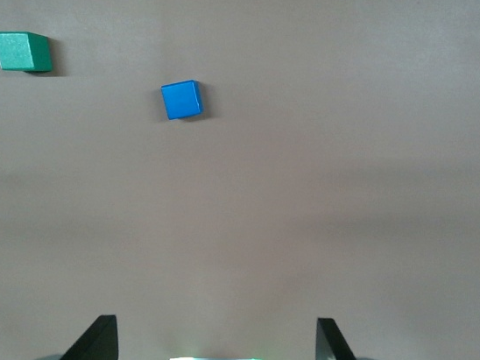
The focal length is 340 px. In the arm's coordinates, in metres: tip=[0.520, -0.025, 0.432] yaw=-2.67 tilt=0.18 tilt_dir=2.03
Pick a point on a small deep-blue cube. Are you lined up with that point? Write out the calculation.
Small deep-blue cube: pixel (181, 95)
Going straight down, the gripper lands at: (234, 162)
Offset right in the picture: about -0.074 m
Offset up in the picture: about 0.110 m
Picture right, in the arm's axes = (cos(yaw), sin(yaw)) = (cos(-2.67), sin(-2.67)) = (-0.891, -0.454)
Picture up, in the arm's axes = (-sin(yaw), cos(yaw)) = (0.454, -0.891)
Move = offset right * picture right + offset up * picture up = -0.074 * (-0.891, -0.454) + 0.110 * (0.454, -0.891) = (0.116, -0.064) m
Goal = tip + move = (0.520, -0.025) + (0.116, -0.064) = (0.636, -0.089) m
Distance to move = sqrt(0.116^2 + (-0.064)^2) = 0.132 m
Lined up (within 0.02 m)? 0.132 >= 0.02, so no
